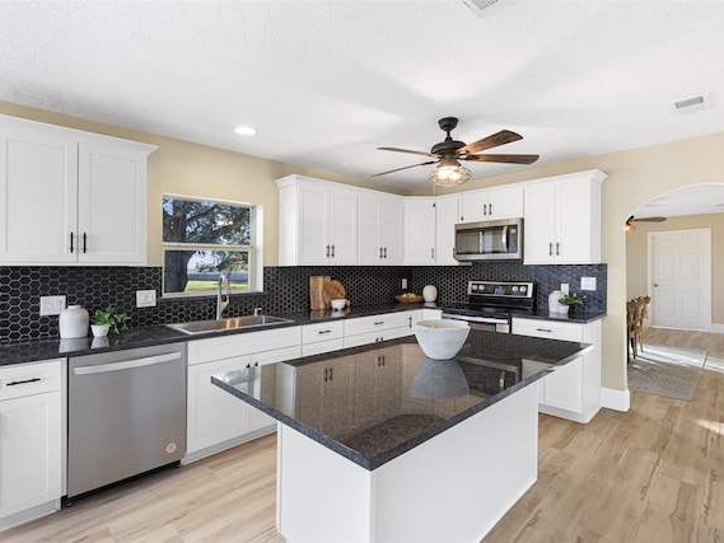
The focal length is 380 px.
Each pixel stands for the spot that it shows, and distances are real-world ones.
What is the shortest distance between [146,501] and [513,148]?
382cm

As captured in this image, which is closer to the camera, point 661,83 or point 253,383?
point 253,383

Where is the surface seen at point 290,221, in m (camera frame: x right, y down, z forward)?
(-0.69, -0.49, 3.72)

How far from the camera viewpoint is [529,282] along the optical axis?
411 centimetres

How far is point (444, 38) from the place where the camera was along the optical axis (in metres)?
1.79

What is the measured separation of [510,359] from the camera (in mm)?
1756

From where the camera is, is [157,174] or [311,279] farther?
[311,279]

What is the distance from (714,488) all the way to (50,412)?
399 cm

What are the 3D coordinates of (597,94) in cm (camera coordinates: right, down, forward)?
(149, -111, 232)

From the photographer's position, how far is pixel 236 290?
3.67m

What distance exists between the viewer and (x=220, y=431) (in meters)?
2.83

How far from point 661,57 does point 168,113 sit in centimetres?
301

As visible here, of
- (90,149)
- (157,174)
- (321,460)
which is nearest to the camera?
(321,460)

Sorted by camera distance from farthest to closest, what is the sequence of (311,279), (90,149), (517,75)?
1. (311,279)
2. (90,149)
3. (517,75)

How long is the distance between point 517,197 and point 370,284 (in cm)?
197

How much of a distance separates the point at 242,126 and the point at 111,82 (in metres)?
0.88

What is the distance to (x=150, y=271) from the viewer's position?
3094 mm

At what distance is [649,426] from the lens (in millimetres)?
3178

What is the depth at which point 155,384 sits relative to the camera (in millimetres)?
2488

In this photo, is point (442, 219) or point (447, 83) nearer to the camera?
point (447, 83)

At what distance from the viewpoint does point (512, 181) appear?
423 centimetres

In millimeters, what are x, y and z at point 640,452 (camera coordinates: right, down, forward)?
(2095, 1357, 2759)

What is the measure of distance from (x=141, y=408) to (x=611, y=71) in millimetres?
3432
